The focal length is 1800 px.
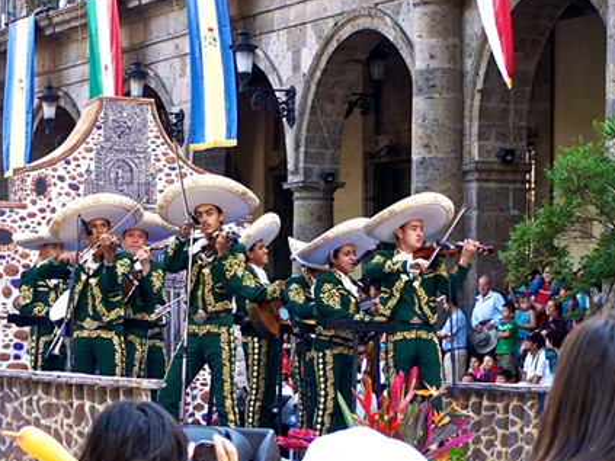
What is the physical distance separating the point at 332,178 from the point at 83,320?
934cm

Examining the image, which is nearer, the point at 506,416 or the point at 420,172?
the point at 506,416

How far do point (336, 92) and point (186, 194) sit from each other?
9595 millimetres

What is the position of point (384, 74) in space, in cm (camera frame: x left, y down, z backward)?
(-106, -215, -2489)

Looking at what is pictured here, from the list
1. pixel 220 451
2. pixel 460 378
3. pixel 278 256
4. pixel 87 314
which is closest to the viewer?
pixel 220 451

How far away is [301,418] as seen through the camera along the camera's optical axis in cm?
1243

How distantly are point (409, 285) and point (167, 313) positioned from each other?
5.15m

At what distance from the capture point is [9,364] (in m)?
18.0

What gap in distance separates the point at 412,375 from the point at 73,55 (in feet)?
64.4

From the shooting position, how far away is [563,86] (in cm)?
2188

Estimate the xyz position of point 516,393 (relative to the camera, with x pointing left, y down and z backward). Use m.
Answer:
(-1.21, 0.94, -10.42)

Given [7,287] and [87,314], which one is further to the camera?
[7,287]

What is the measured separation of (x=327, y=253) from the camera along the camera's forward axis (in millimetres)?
12314

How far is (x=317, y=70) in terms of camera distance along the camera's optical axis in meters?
21.8

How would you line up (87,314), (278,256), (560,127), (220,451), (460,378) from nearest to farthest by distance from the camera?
(220,451), (87,314), (460,378), (560,127), (278,256)

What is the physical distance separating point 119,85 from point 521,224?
10.2 meters

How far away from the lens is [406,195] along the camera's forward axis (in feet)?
80.7

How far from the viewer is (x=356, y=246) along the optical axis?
12330 millimetres

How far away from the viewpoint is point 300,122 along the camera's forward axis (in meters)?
22.2

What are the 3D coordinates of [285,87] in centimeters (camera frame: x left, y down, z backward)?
(27, -177, -2245)

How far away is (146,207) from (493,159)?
374 centimetres

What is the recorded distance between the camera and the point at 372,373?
476 inches
